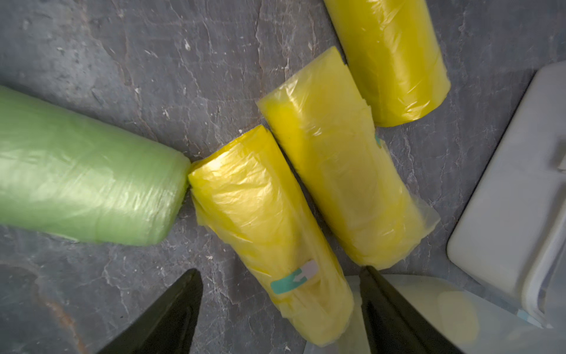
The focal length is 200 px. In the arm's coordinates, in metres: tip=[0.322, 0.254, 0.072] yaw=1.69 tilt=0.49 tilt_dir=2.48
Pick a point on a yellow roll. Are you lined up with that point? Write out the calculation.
Yellow roll: at (269, 233)
Going straight down, the gripper lands at: (265, 257)
Offset right in the picture ≈ 0.002 m
Offset up in the picture ≈ 0.015 m
Picture right, in the arm's axes = (cos(yaw), sin(yaw)) = (cos(1.69), sin(1.69)) = (-0.119, 0.993)
Picture up, in the arm's axes = (-sin(yaw), cos(yaw)) = (-0.993, -0.119)
Move = offset right * picture right + offset up * picture up = 0.002 * (-0.119, 0.993) + 0.015 * (-0.993, -0.119) = (-0.015, 0.000) m
New position = tip + move = (0.322, 0.254) + (-0.015, 0.000) = (0.307, 0.254) m
Length of the move = sqrt((-0.015)^2 + 0.000^2) = 0.015 m
Lined up (within 0.02 m)? 0.015 < 0.02, so yes
